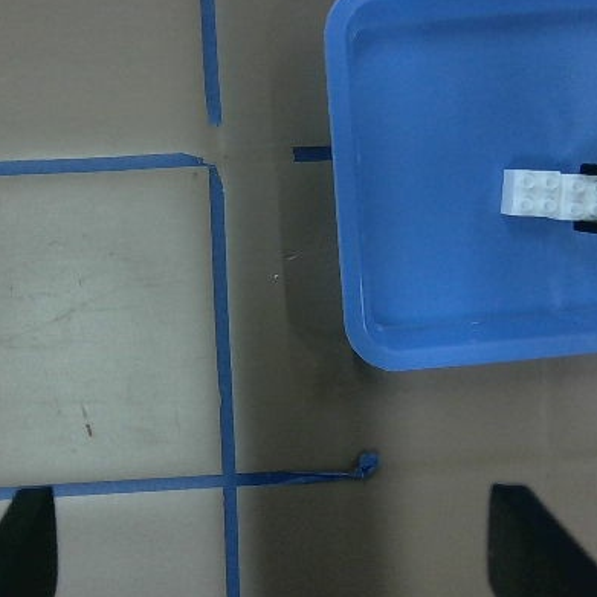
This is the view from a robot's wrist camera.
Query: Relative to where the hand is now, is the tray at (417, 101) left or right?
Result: Right
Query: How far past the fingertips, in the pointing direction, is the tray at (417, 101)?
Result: 358 mm
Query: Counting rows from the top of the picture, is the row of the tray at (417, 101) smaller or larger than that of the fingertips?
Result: Smaller
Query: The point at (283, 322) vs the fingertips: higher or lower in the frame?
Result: Higher
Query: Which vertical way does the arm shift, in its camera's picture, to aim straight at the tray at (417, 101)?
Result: Up
